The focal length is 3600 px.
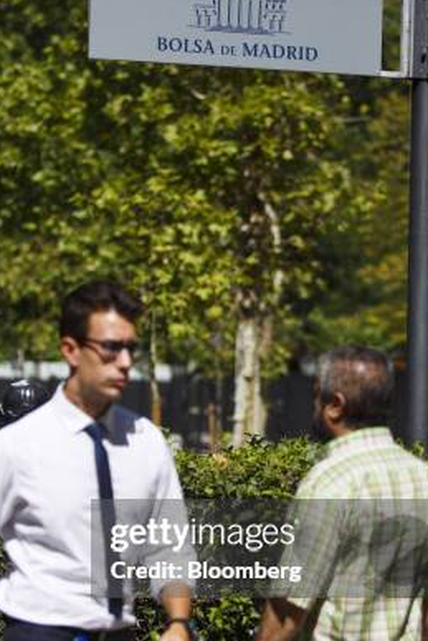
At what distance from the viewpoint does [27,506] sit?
28.9 feet

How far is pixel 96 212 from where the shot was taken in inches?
1870

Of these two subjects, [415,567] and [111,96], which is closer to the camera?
[415,567]

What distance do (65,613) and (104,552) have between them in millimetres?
177

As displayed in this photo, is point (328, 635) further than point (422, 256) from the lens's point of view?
No

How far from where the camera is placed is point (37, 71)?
48283 mm

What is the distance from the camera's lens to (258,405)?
60.7 m

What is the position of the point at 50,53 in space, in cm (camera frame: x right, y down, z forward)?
(-220, -359, 4840)

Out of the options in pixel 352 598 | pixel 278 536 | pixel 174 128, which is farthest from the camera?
pixel 174 128

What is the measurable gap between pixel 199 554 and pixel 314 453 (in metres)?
0.50

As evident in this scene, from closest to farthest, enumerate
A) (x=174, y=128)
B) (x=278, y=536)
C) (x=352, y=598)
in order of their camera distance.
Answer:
1. (x=352, y=598)
2. (x=278, y=536)
3. (x=174, y=128)

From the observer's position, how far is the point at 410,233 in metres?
12.7

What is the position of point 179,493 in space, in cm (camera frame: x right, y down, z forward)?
(-9, 44, 916)

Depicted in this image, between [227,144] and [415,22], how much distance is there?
31.3 m

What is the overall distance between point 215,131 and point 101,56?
3315 cm

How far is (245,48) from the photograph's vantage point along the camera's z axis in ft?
41.8

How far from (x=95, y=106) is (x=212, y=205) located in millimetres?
3134

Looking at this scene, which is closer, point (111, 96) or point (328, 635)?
point (328, 635)

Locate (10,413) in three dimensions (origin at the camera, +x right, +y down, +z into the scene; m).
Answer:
(-0.85, 0.39, 15.03)

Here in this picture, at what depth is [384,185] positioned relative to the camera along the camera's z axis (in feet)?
168

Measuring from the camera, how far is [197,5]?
12.6 metres

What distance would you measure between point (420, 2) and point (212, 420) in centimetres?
6065

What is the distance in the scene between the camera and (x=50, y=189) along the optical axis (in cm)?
5021
